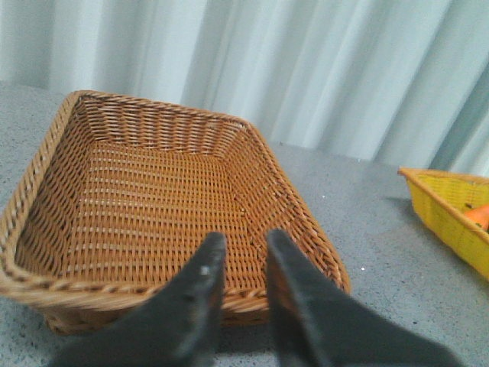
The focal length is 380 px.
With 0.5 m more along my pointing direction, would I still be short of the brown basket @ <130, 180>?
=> no
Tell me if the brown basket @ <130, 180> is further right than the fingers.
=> no
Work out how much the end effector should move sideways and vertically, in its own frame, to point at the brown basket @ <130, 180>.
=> 0.120 m to the left, 0.083 m down
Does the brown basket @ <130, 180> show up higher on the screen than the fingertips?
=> yes
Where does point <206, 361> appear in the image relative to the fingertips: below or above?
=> below
